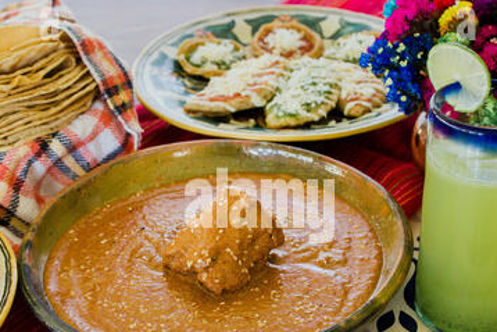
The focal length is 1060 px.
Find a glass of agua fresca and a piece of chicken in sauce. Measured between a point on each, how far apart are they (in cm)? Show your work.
Glass of agua fresca: at (482, 211), depth ≈ 64.5 cm
Piece of chicken in sauce: at (224, 242), depth ≈ 69.3 cm
Difference across the image ≈ 16.0 cm
Depth difference = 69.3 − 64.5 = 4.8 cm
Distance = √(difference across the image² + depth difference²) = √(16.0² + 4.8²) = 16.7 cm
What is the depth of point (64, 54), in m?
0.783
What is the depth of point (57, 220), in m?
0.736
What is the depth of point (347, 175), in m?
0.755
